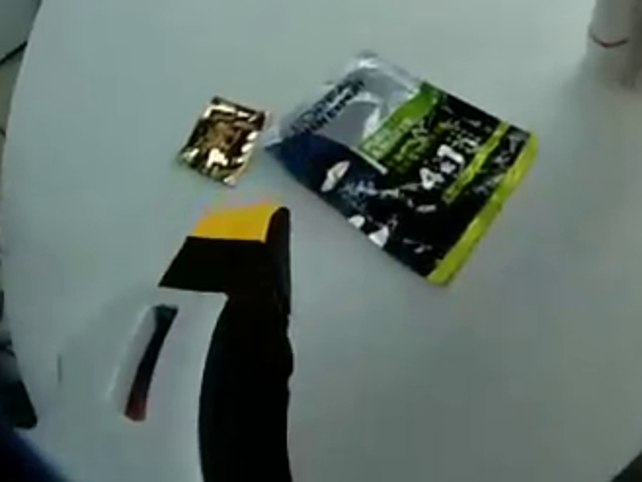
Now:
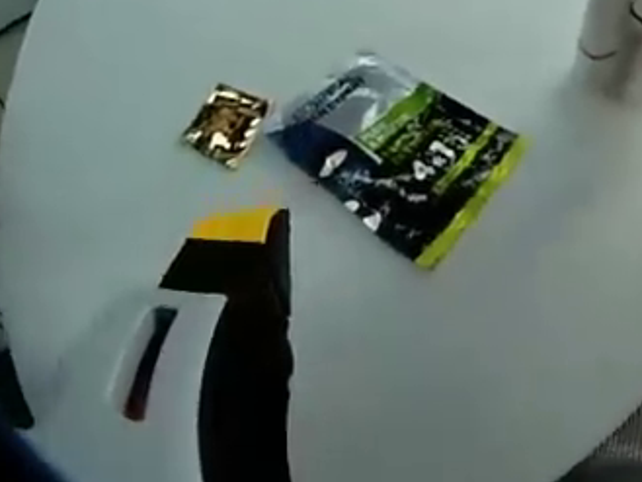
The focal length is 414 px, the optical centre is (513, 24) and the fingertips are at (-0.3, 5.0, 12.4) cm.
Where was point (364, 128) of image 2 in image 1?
[367, 136]
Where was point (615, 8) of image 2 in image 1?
out of view
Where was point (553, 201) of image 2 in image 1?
[571, 203]
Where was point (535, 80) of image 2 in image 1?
[545, 74]
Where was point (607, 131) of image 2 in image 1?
[625, 124]
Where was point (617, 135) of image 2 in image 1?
[635, 127]
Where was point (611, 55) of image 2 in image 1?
[624, 43]
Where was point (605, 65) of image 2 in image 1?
[619, 53]
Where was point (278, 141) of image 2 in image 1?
[276, 154]
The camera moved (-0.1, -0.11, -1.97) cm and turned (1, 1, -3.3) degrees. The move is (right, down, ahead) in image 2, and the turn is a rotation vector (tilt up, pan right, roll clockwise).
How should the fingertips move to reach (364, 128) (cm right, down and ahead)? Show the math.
Match in image 1: (367, 136)
Lens distortion: too large to triangulate
Depth ≈ 27.4 cm
Right of the camera ≈ -10.6 cm
Down from the camera ≈ 7.4 cm
From the fingertips = (right, down, depth) − fingertips = (-10.6, 7.4, 27.4) − (-0.3, 5.0, 12.4) = (-10.3, 2.4, 15.0) cm
Is that point where the fingertips would close? no
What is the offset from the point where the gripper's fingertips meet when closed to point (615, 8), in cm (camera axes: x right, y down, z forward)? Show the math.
Match in image 1: out of view, so can't triangulate
Depth ≈ 29.5 cm
Right of the camera = (x − centre x) × depth ÷ focal length = (615 − 513) × 29.5 ÷ 414 = 7.3 cm
Down from the camera = (y − centre y) × depth ÷ focal length = (8 − 24) × 29.5 ÷ 414 = -1.1 cm
From the fingertips = (right, down, depth) − fingertips = (7.3, -1.1, 29.5) − (-0.3, 5.0, 12.4) = (7.6, -6.1, 17.1) cm
Is that point where the fingertips would close? no
